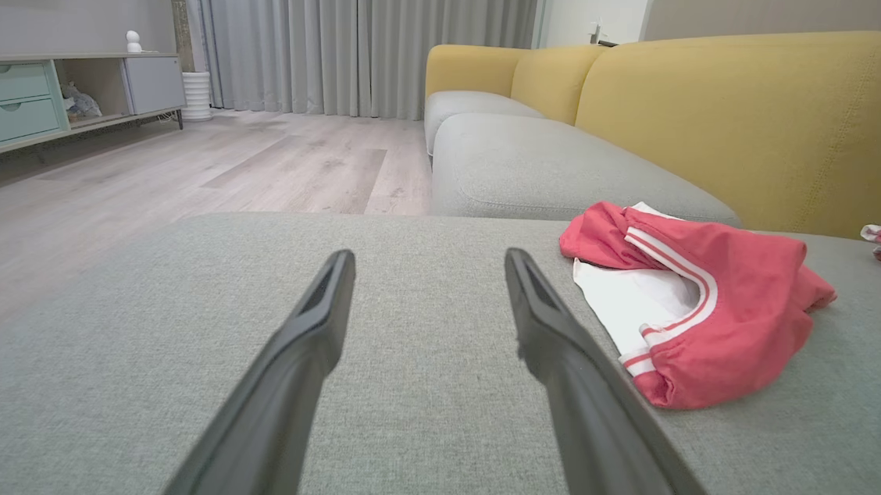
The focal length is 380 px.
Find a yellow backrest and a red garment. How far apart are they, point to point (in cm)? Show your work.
Yellow backrest: pixel (779, 117), depth ≈ 70.3 cm
Red garment: pixel (717, 353), depth ≈ 22.1 cm
Gap in the image plane ≈ 57.9 cm
Depth gap = 70.3 - 22.1 = 48.2 cm
Distance = sqrt(gap in the image plane^2 + depth gap^2) = sqrt(57.9^2 + 48.2^2) = 75.3 cm
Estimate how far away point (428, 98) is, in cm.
268.6
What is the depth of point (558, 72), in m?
1.847
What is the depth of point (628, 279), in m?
0.324
